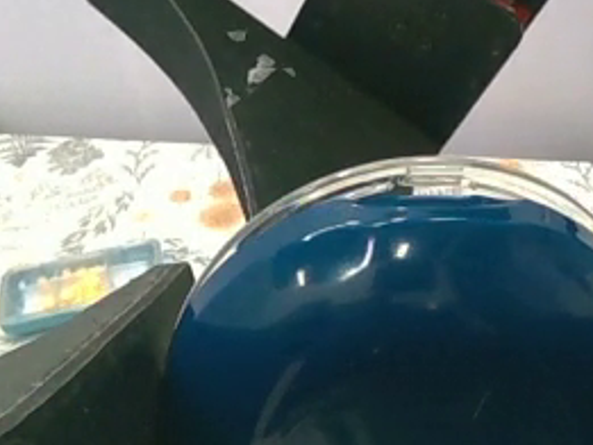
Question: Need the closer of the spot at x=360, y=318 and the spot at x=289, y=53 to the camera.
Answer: The spot at x=360, y=318.

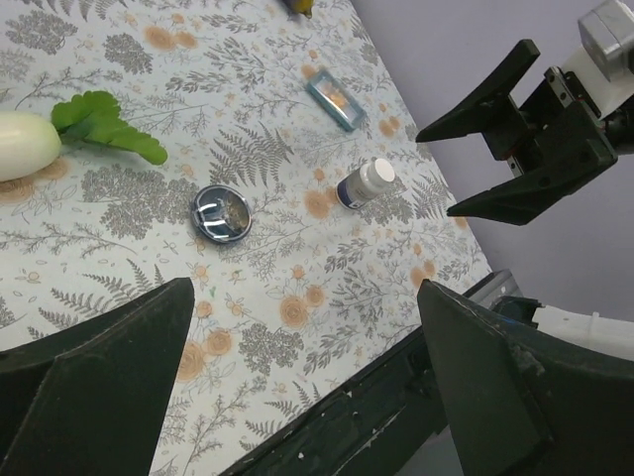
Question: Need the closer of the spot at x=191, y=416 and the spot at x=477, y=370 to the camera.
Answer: The spot at x=477, y=370.

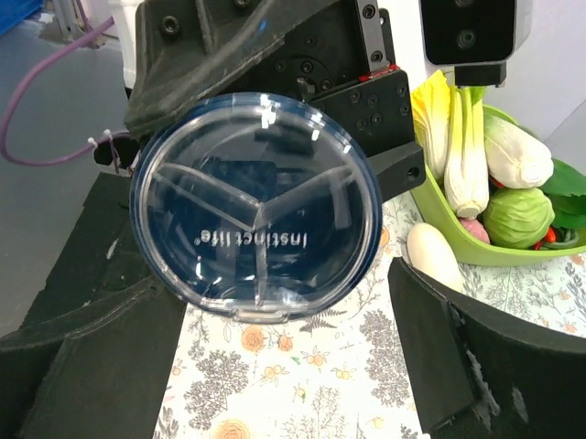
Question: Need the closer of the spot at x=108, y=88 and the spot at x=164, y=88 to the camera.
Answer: The spot at x=164, y=88.

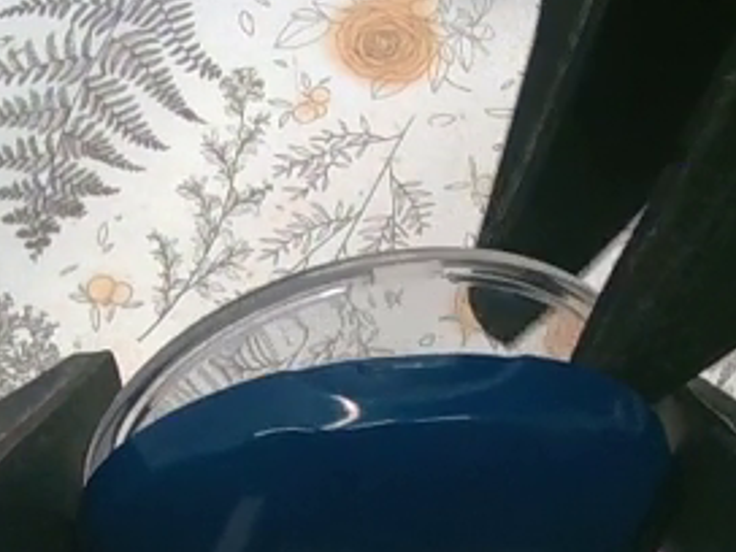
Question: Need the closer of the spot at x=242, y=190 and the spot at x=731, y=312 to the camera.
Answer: The spot at x=731, y=312.

